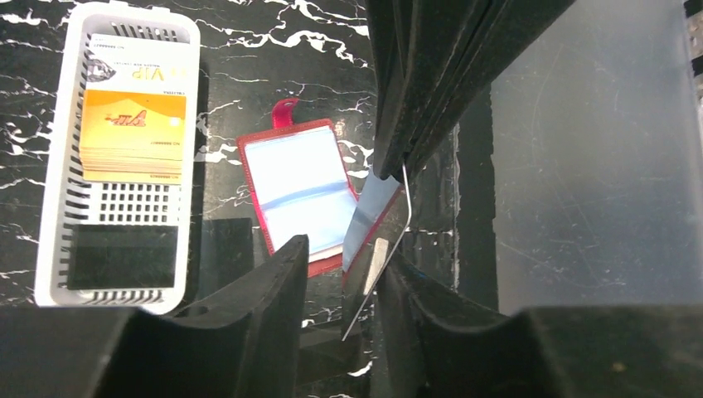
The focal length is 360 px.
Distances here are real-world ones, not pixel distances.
the spot at pixel column 66, row 19–the spot at pixel column 298, row 233 distance: 12 in.
farther from camera (the spot at pixel column 299, row 164 vs the spot at pixel column 425, row 282): The spot at pixel column 299, row 164.
depth at the spot at pixel column 540, row 77: 19 in.
additional distance the spot at pixel column 427, row 174 beyond the spot at pixel column 298, row 233: 3 in.
the spot at pixel column 516, row 139 camera distance: 18 in.
distance from camera to the spot at pixel column 66, row 19: 14 in.
